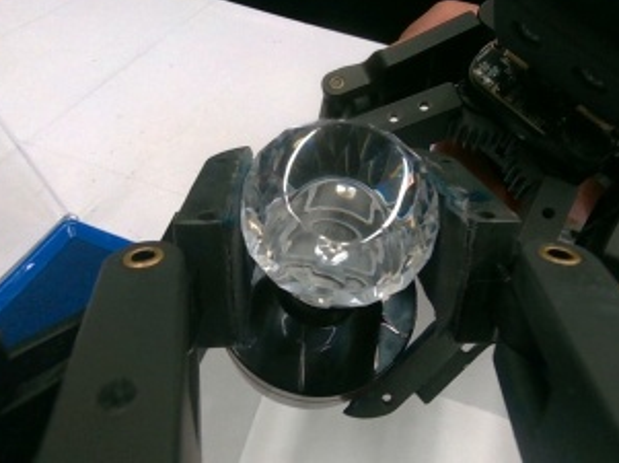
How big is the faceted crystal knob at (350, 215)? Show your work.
Real size ≈ 3.6 cm
Endpoints: (241, 215), (437, 215)
Apparent size = 437 - 241 = 196 px
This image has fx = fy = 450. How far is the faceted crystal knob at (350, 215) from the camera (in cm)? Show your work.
Depth = focal length * real size / apparent size = 450 * 3.6 / 196 = 8.3 cm
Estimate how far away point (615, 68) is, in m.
0.109
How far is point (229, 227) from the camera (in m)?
0.077
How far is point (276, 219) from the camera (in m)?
0.080
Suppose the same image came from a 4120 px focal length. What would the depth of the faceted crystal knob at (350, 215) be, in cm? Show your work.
Depth = focal length * real size / apparent size = 4120 * 3.6 / 196 = 75.7 cm
